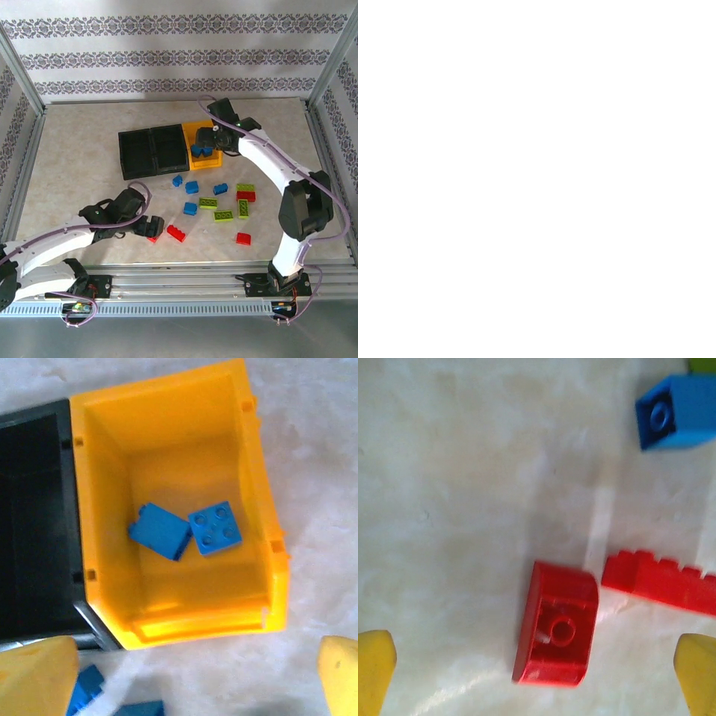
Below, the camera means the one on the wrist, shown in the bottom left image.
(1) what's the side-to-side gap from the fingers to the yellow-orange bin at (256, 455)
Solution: 37 mm to the right
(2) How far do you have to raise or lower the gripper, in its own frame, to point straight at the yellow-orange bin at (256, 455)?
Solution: 41 mm up
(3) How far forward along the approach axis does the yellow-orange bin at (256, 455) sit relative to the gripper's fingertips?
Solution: 115 mm
